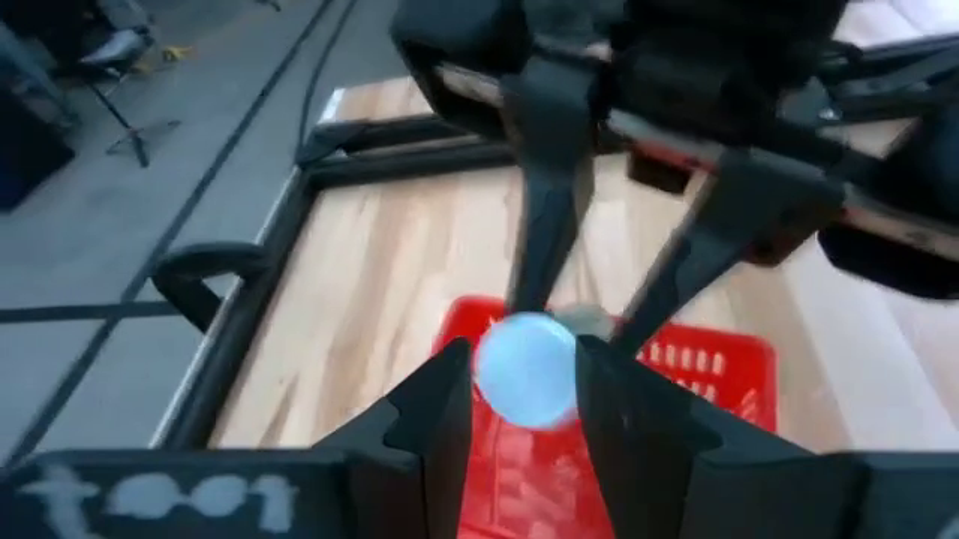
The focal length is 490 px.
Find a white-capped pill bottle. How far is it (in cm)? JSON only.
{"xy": [526, 369], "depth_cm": 10.0}
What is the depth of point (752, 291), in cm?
28.7
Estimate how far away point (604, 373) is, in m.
0.09
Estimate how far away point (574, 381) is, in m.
0.10
